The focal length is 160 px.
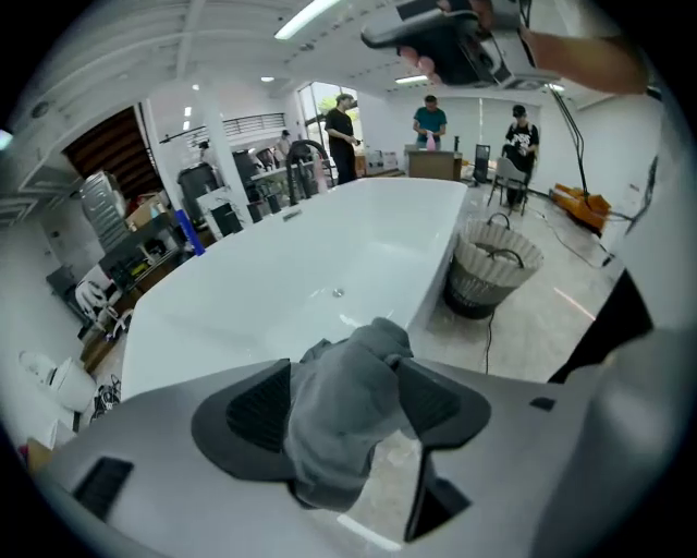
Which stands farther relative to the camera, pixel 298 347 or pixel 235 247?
pixel 298 347

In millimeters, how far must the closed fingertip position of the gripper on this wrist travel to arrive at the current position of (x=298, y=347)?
683

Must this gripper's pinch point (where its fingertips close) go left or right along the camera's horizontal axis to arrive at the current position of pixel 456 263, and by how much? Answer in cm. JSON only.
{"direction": "right", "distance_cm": 45.1}

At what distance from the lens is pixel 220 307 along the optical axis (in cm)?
56.7

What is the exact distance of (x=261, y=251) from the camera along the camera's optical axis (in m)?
0.655

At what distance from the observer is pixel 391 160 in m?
4.811

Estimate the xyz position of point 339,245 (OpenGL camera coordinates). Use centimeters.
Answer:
(-4.0, 20.6, -101.7)

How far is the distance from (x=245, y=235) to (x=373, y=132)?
6691 mm

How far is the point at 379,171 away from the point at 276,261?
5.400 meters

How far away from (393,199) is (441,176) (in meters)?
0.856

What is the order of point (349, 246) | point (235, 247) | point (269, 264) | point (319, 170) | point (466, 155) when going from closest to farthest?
point (235, 247) → point (269, 264) → point (319, 170) → point (349, 246) → point (466, 155)

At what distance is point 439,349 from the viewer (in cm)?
58.5

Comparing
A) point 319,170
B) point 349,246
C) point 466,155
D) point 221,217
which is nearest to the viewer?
point 319,170

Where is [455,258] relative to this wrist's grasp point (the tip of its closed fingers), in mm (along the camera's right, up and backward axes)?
(449, 135, -495)

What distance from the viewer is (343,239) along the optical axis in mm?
1038

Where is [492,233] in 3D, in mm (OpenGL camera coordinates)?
(818, 249, -717)

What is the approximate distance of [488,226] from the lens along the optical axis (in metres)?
0.718

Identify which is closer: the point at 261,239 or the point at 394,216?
the point at 261,239

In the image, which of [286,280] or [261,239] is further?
[286,280]

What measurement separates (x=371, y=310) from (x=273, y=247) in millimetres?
549

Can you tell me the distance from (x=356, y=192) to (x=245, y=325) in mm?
1019

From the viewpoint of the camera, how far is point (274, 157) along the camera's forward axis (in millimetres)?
2430

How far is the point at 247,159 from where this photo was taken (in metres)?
2.249

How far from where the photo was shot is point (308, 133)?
20.704 ft

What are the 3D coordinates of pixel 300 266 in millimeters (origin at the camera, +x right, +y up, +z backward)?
(-235, 63, -830)

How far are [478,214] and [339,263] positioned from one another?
2.102 m

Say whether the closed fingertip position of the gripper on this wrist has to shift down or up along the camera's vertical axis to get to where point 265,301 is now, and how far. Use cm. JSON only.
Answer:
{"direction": "down", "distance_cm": 5.4}
